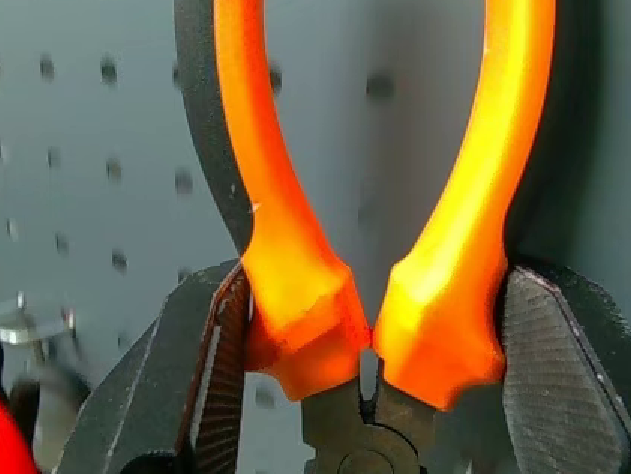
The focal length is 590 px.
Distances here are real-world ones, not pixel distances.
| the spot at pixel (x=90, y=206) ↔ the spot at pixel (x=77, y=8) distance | 5.5 centimeters |
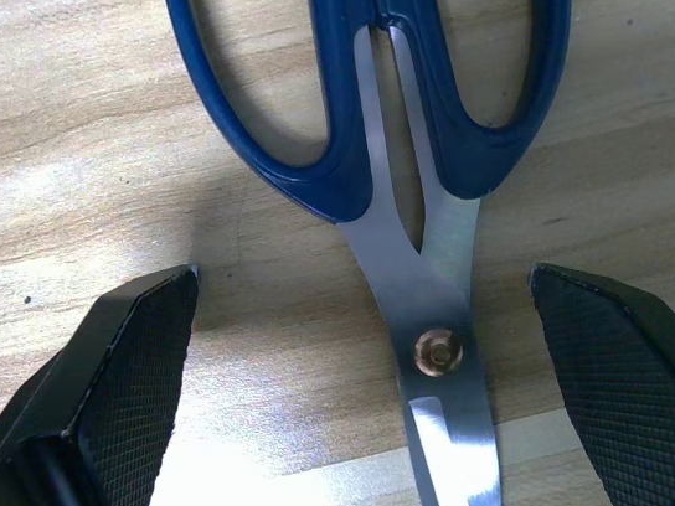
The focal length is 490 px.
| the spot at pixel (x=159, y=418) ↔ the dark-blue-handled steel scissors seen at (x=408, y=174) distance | 6.8 centimeters |
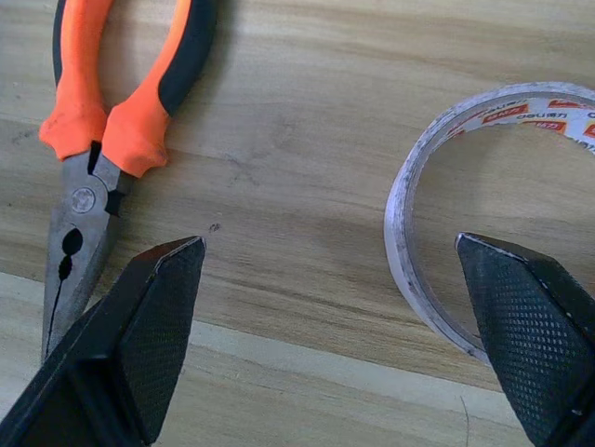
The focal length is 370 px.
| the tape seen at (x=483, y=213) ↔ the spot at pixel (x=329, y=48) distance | 8.5 centimeters |
